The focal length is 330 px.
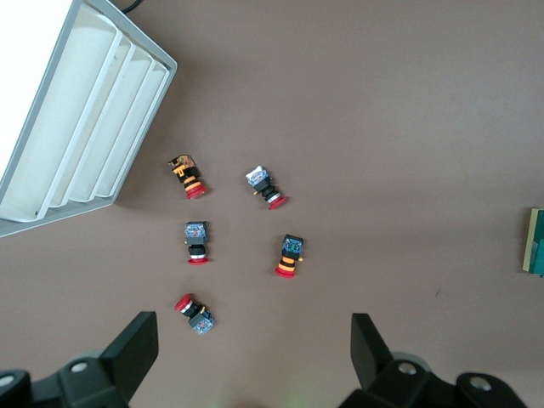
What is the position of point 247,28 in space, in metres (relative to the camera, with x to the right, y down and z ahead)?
(-0.047, -0.312, 0.571)

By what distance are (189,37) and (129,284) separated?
0.475 meters

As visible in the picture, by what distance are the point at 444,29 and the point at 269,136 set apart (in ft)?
1.165

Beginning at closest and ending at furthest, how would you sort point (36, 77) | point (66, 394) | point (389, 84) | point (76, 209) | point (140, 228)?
point (66, 394) < point (36, 77) < point (76, 209) < point (389, 84) < point (140, 228)

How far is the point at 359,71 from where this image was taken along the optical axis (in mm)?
579

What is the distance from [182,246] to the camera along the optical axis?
0.634 meters

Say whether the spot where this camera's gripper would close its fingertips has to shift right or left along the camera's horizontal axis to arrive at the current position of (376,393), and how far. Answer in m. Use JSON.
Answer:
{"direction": "right", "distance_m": 0.039}

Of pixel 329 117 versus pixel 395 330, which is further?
pixel 395 330

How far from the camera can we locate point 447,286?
64.0 centimetres

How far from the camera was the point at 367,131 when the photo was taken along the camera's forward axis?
1.954 ft

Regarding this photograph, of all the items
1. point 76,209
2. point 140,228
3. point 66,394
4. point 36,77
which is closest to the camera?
point 66,394

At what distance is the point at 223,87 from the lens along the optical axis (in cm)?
58.7

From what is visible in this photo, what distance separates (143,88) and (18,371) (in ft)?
1.614

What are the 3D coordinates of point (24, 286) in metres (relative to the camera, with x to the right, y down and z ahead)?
(-0.499, 0.156, 0.650)

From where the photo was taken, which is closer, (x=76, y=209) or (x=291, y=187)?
(x=76, y=209)

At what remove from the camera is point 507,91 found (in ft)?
1.911

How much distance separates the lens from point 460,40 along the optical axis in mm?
569

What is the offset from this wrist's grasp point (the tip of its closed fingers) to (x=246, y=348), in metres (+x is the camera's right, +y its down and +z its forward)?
(-0.046, 0.224, 0.501)

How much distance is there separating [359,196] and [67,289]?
0.599 m

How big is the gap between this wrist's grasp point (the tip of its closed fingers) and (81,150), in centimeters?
40.2

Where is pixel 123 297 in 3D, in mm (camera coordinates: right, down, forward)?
(-300, 179, 651)

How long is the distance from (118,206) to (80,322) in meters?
0.256

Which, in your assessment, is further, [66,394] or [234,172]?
[234,172]

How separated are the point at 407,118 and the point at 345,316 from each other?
1.293 ft

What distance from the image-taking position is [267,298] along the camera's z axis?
2.125 ft

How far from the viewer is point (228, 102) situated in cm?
59.1

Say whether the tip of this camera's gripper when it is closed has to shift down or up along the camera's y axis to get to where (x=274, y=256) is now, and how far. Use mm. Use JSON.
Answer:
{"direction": "down", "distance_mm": 31}
